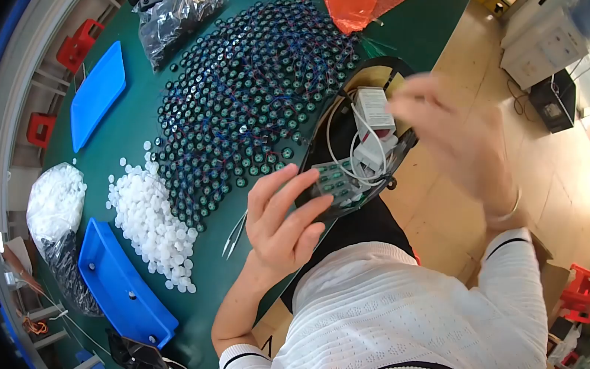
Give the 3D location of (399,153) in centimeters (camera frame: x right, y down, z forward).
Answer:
(12.0, -3.6, 24.4)

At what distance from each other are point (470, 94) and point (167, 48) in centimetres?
149.4

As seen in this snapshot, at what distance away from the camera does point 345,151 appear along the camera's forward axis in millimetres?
331

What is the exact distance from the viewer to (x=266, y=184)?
217 millimetres

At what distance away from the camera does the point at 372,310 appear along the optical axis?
24.6 centimetres

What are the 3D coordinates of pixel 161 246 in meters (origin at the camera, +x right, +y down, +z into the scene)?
(-0.282, 0.129, 0.408)

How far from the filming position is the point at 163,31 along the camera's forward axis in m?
0.411

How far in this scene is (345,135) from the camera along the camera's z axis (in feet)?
1.100

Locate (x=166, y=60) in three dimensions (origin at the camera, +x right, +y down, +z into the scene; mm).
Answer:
(-336, -305, 450)

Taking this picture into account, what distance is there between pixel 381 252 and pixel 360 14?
0.536m

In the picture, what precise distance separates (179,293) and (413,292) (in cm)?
46.3

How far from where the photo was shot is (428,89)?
0.132 metres

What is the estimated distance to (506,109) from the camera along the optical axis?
3.124ft

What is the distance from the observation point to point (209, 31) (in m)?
0.440

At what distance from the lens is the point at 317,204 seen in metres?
0.218
